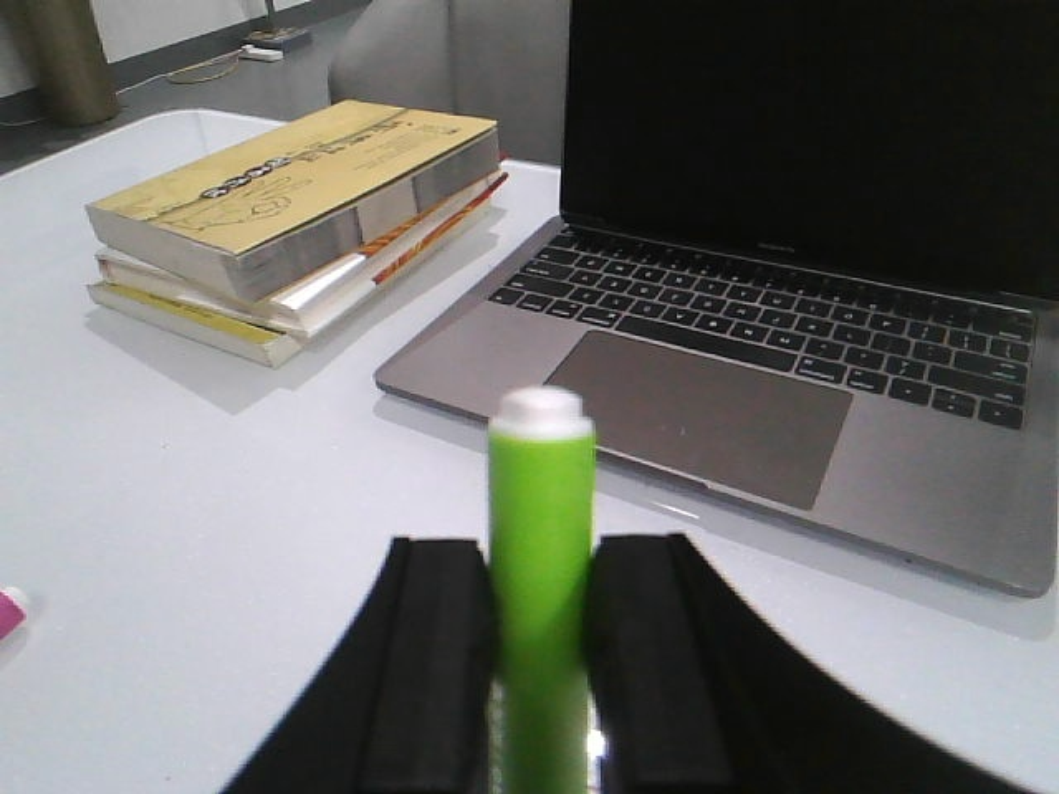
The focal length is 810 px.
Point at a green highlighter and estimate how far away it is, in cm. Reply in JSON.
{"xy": [540, 548], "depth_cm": 10.4}
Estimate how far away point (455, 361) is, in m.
0.422
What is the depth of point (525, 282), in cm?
48.4
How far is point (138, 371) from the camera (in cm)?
44.9
